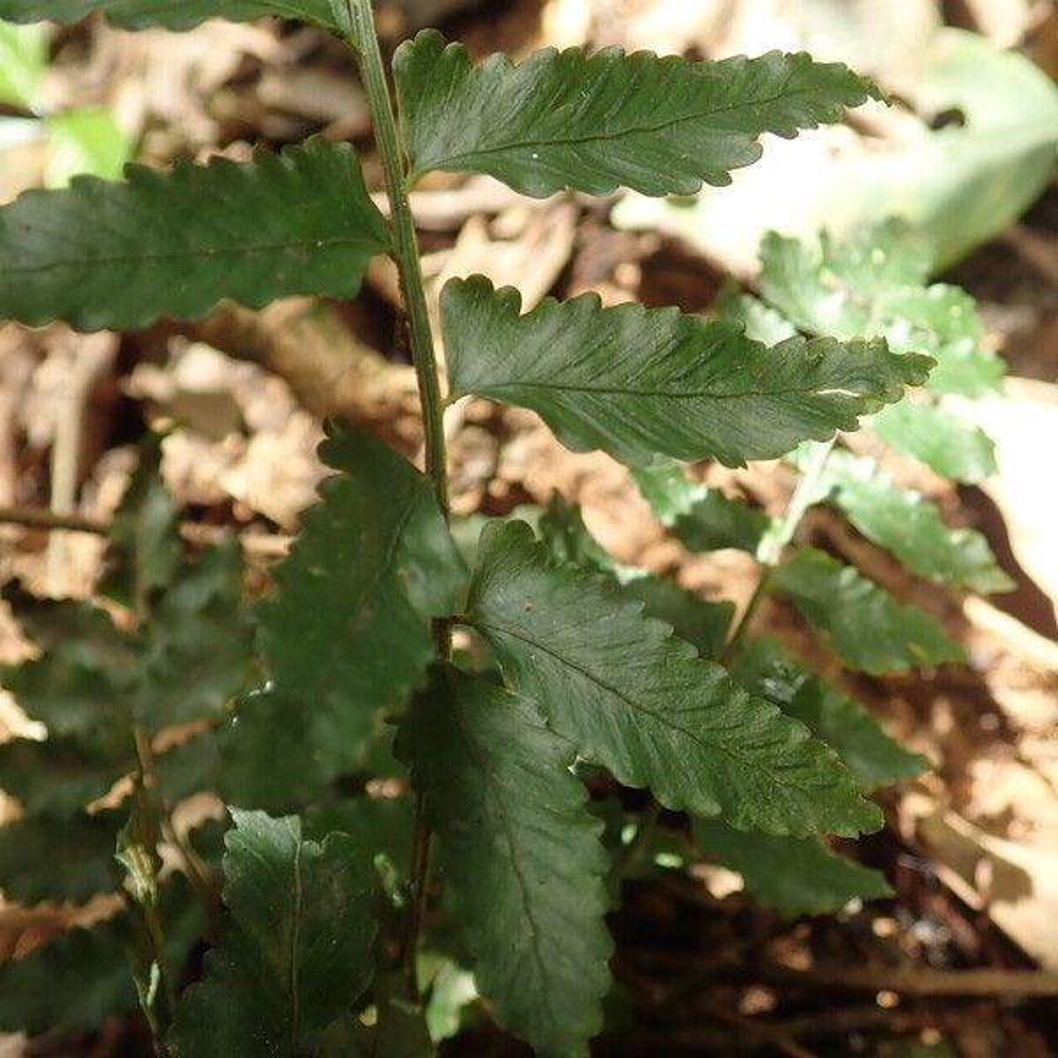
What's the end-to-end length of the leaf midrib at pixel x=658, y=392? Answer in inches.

1.8 inches

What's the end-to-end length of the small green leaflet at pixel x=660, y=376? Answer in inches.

1.9 inches

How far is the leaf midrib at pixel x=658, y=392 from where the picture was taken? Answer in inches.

6.9 inches

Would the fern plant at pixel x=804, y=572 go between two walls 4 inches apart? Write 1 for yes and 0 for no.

1

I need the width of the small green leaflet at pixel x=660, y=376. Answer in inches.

0.7 inches

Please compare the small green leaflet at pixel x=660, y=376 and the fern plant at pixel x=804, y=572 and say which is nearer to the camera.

The small green leaflet

